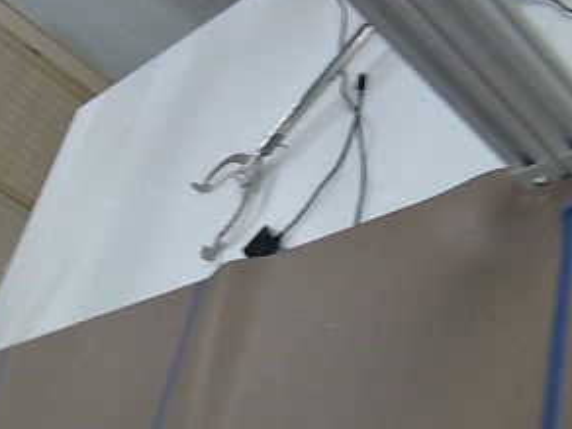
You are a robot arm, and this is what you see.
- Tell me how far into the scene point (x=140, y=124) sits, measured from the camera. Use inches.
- Somewhere near 60.9 in.
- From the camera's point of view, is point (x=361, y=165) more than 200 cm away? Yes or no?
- No
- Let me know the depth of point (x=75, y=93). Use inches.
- I'd estimate 100.3 in.
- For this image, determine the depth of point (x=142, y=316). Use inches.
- 37.7 in, roughly.
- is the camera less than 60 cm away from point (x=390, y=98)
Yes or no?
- No
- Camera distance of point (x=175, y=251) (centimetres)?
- I'd estimate 120.6 cm.
